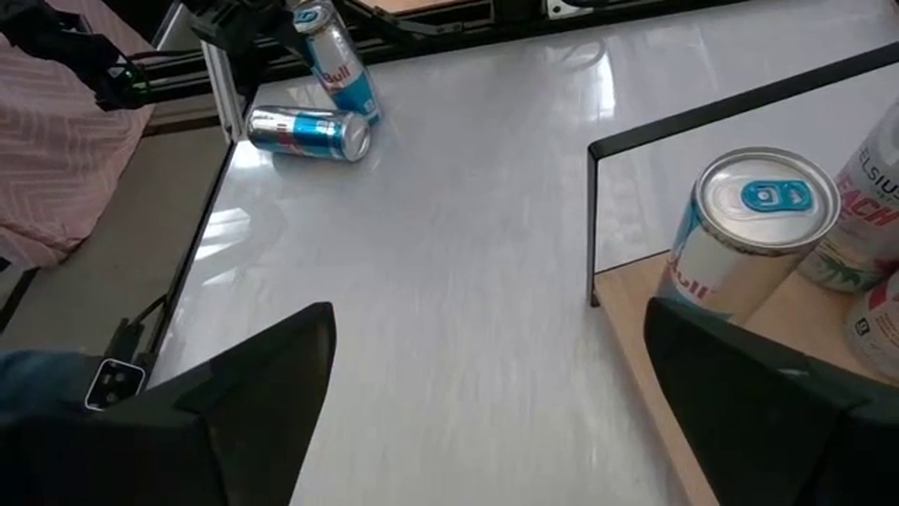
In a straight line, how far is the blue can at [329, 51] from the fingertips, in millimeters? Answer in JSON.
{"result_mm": 410}
